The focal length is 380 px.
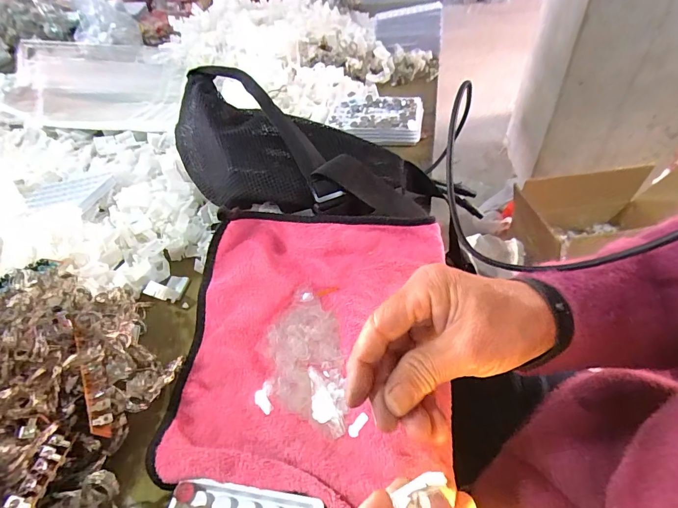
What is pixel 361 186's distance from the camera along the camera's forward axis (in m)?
0.386

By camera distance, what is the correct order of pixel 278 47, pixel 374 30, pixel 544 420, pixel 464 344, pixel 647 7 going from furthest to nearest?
pixel 647 7 > pixel 374 30 > pixel 278 47 > pixel 544 420 > pixel 464 344

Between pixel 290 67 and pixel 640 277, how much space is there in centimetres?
57.0

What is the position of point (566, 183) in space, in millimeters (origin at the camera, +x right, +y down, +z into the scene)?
(670, -207, 1123)

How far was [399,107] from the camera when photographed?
55.8 centimetres

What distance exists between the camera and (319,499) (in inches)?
8.99

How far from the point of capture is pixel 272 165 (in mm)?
386

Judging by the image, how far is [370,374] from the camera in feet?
0.743

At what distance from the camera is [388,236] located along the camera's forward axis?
383mm

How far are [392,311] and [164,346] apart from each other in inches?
8.56

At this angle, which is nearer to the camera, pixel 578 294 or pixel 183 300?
pixel 578 294

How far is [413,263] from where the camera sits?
0.368m

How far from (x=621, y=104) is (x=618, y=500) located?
143.2 cm

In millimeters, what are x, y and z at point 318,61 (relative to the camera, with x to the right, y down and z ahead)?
(-36, -337, 668)

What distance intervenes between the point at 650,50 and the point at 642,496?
140.4 centimetres

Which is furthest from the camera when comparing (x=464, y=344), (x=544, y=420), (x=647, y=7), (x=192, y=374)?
(x=647, y=7)

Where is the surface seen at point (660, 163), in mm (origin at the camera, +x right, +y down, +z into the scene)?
(1160, -329, 1377)

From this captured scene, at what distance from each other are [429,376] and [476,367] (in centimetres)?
2.7

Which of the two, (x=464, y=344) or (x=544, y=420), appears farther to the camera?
(x=544, y=420)

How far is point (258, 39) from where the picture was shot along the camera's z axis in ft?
2.214

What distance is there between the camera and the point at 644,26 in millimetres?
1111

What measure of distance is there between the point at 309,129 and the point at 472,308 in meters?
0.277

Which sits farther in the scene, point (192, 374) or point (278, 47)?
point (278, 47)
